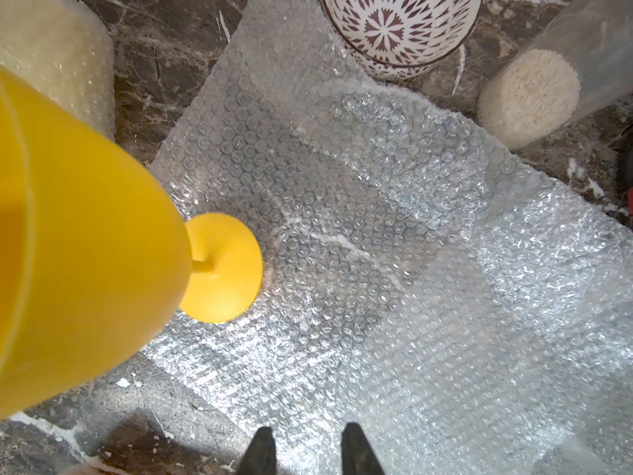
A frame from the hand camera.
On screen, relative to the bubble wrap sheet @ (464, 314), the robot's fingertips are lower.
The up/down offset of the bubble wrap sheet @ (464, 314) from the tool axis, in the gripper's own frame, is 63 mm down.
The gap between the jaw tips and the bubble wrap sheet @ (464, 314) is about 216 mm.
